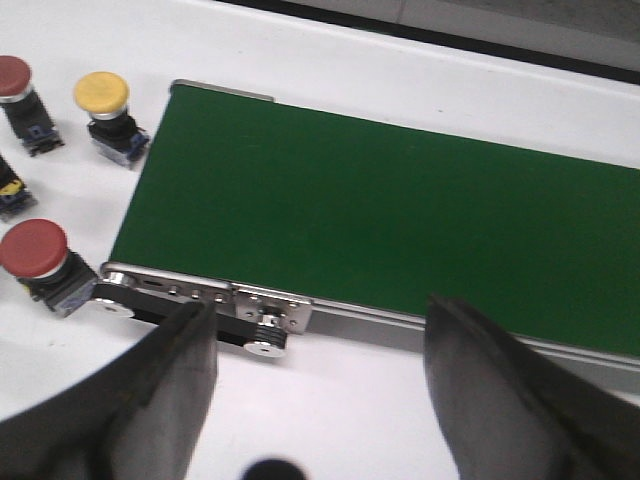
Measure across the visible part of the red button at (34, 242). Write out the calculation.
Physical span ≈ 3.6 cm
Edge pixels: (34, 219), (34, 276)
Apparent span = 276 - 219 = 57 px
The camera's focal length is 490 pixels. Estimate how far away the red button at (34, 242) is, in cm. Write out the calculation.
Distance = focal length · physical span / apparent span = 490 · 3.6 / 57 = 30.9 cm
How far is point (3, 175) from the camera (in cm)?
35.1
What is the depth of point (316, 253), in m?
0.32
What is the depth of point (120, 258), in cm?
30.0
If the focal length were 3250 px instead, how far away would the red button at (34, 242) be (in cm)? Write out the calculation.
Distance = focal length · physical span / apparent span = 3250 · 3.6 / 57 = 205.3 cm
